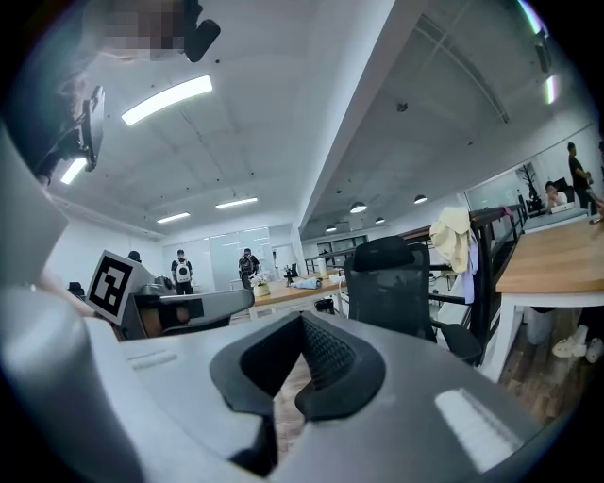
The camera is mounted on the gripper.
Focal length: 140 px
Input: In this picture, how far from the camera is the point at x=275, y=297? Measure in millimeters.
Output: 910 millimeters
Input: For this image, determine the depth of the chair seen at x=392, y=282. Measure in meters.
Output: 0.692 meters
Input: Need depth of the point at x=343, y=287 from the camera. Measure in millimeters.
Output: 942 millimeters
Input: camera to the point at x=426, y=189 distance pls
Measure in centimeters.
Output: 462.5 centimeters
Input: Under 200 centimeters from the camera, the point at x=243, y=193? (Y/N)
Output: N
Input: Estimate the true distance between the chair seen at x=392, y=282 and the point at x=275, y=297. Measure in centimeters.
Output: 72.5 centimeters
